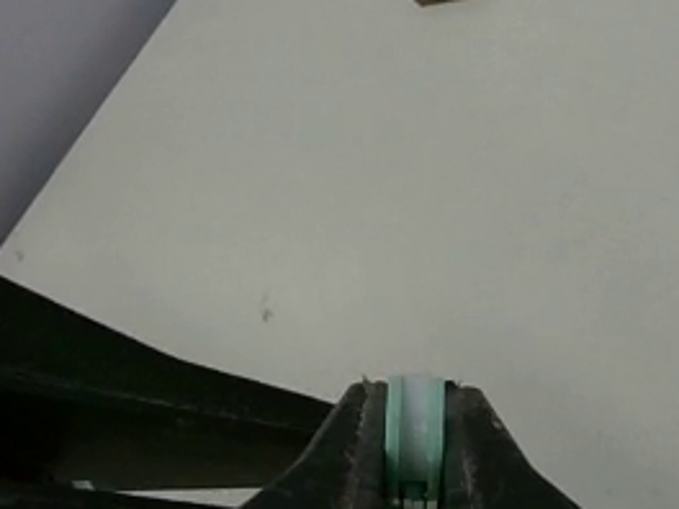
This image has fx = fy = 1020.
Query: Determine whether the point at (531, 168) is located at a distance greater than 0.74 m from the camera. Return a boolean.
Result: false
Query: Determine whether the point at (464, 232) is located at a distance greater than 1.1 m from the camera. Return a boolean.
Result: false
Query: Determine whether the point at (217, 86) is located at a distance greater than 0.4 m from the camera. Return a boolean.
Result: true
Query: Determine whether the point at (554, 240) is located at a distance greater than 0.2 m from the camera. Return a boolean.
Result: true
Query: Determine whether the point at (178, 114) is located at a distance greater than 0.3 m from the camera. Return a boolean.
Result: true
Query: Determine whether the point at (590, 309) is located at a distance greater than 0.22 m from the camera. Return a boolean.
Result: true
